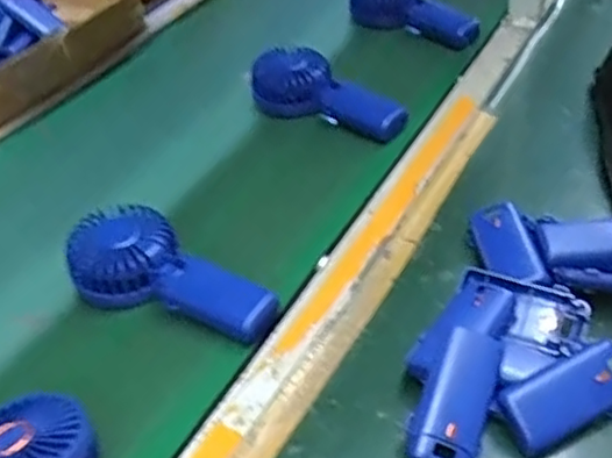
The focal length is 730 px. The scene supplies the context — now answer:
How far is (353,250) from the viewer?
0.612m

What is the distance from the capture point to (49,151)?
0.820 m

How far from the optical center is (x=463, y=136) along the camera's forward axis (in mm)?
731

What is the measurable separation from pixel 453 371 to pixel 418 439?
4.9 centimetres

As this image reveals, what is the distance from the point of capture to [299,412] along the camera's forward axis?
496 mm

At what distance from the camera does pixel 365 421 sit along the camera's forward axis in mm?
486

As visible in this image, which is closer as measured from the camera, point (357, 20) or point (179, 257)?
point (179, 257)

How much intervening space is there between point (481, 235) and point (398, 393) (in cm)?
17.1

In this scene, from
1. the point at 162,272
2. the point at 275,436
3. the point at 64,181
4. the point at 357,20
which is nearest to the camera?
the point at 275,436

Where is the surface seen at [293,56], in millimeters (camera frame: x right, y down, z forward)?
(-13, -191, 810)

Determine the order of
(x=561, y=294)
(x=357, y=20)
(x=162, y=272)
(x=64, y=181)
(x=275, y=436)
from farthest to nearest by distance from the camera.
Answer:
(x=357, y=20) > (x=64, y=181) > (x=162, y=272) > (x=561, y=294) > (x=275, y=436)

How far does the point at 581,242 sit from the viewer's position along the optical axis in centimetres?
57.8

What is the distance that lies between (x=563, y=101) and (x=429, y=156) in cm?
19.2

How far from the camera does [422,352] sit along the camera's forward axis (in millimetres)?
492

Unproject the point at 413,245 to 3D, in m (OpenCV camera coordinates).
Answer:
(0.091, 0.014, 0.616)

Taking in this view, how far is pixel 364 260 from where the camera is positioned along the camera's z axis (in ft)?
1.982

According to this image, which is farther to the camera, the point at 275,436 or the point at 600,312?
the point at 600,312

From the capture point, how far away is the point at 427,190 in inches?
26.16

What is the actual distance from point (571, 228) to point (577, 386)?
0.518ft

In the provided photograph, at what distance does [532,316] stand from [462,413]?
110 mm

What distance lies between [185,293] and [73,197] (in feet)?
0.821

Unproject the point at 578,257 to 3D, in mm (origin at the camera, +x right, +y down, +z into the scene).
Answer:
(217, 23, 570)

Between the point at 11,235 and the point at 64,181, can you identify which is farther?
the point at 64,181
